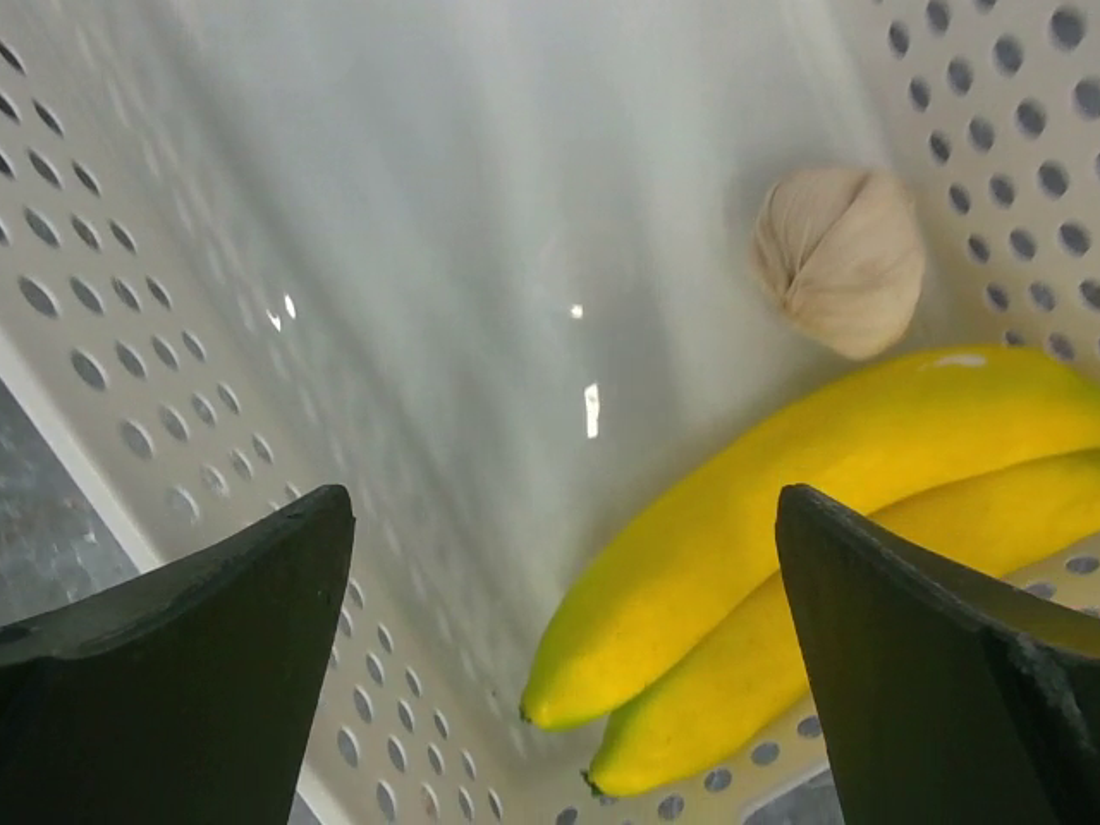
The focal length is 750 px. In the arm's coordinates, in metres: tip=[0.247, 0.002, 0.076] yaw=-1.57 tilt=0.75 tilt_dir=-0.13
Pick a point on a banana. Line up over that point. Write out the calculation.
Banana: at (947, 413)
Spot straight below the gripper: (538, 440)
Offset right in the image ≈ 0.099 m
Offset up in the image ≈ 0.012 m
Image right, in the arm's axes = (cos(yaw), sin(yaw)) = (cos(-1.57), sin(-1.57)) = (0.001, -1.000)
Image up, in the arm's axes = (-sin(yaw), cos(yaw)) = (1.000, 0.001)
Move = offset right × image right + offset up × image up = 0.099 × (0.001, -1.000) + 0.012 × (1.000, 0.001) = (0.012, -0.099) m
Goal = tip + move = (0.247, 0.002) + (0.012, -0.099) = (0.259, -0.097) m
Length of the move = √(0.012² + (-0.099)²) = 0.100 m
Lined up before the move (within 0.02 m)? 0.100 ≥ 0.02, so no
